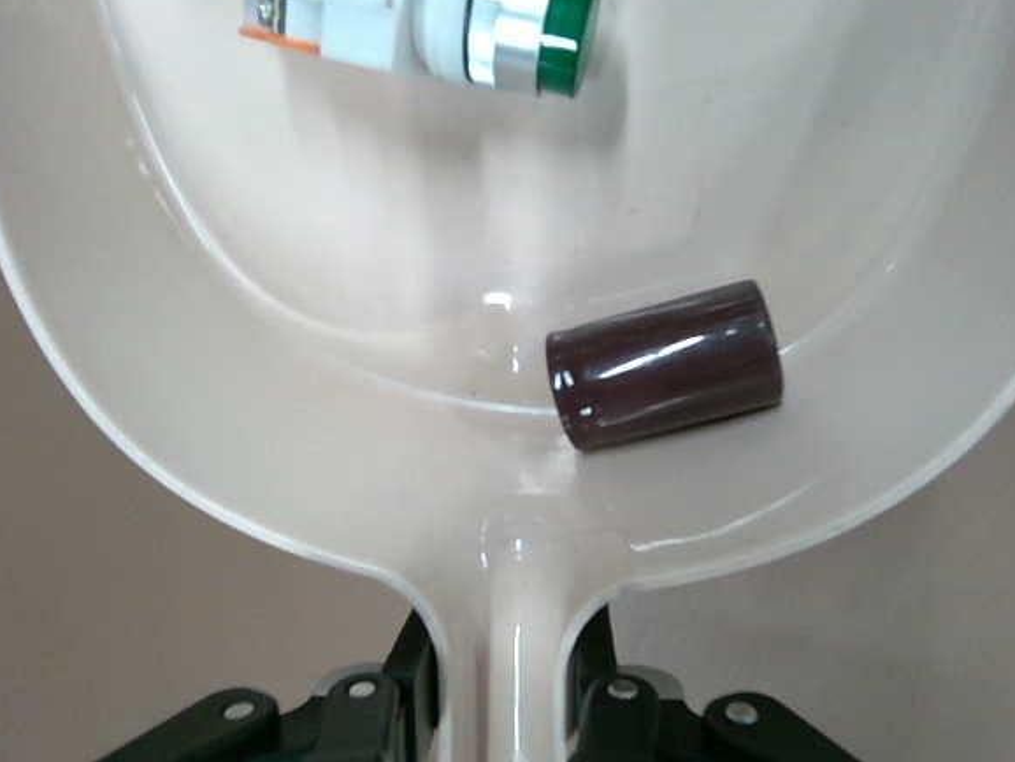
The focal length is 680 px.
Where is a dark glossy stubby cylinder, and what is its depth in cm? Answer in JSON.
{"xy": [654, 371], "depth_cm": 16.6}
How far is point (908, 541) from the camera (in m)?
0.253
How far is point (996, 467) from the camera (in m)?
0.240
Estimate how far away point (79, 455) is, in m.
0.332
